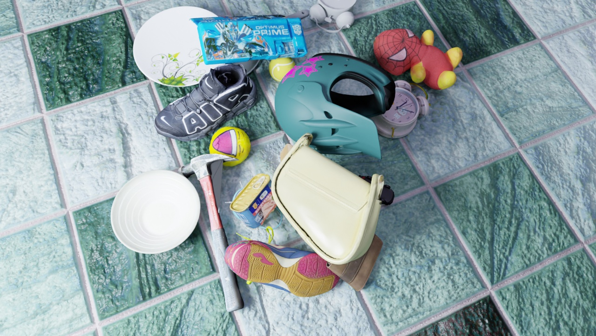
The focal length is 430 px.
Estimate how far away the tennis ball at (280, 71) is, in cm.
103.4
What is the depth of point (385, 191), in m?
0.923
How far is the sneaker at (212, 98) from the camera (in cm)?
94.2
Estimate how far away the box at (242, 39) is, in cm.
98.2
